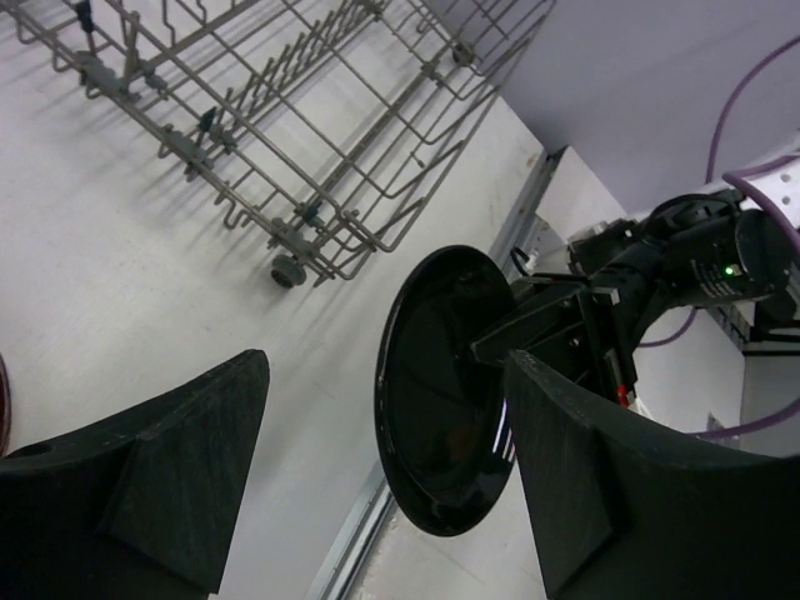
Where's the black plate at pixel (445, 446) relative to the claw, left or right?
Right.
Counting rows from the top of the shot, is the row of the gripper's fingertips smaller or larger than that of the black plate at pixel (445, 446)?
Smaller.
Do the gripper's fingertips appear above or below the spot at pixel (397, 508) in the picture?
Above.
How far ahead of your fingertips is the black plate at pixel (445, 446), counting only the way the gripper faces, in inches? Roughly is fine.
Approximately 1 in.
